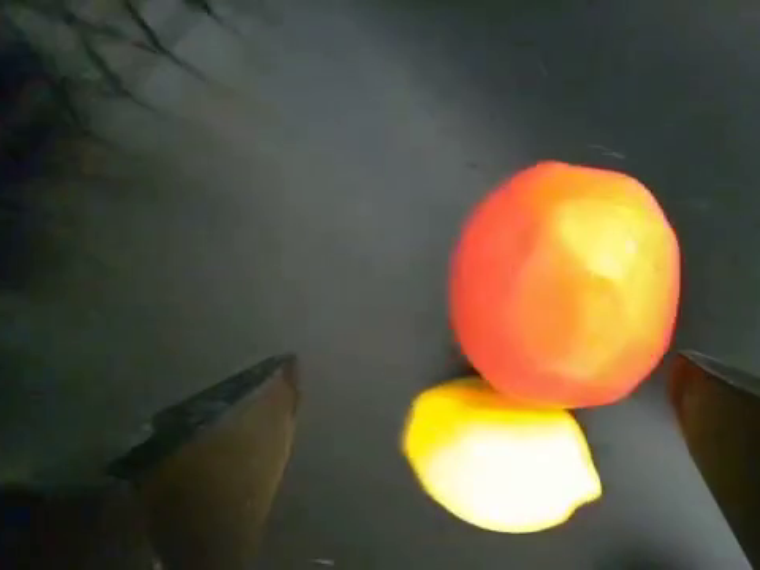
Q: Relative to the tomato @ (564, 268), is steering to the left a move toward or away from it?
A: away from
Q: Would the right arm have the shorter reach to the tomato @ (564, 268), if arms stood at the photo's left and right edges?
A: yes
